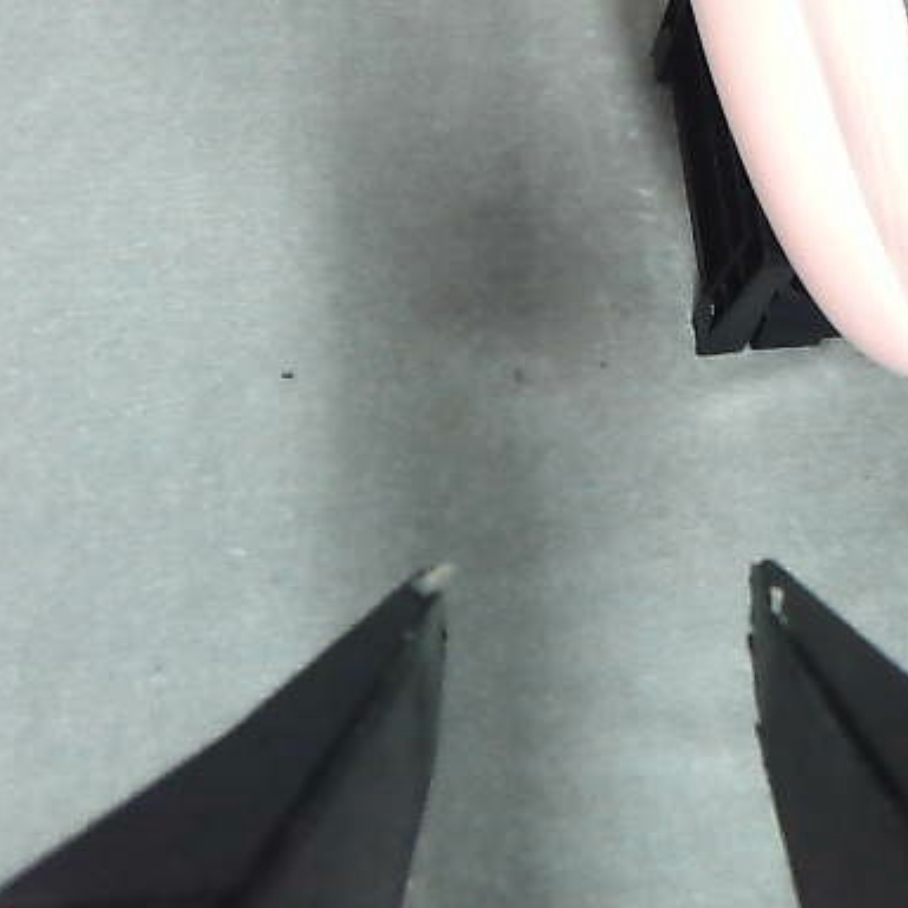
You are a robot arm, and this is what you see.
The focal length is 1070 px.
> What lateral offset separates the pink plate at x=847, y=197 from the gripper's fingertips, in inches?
2.0 inches to the right
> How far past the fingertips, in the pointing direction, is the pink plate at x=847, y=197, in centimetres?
About 12.0 centimetres
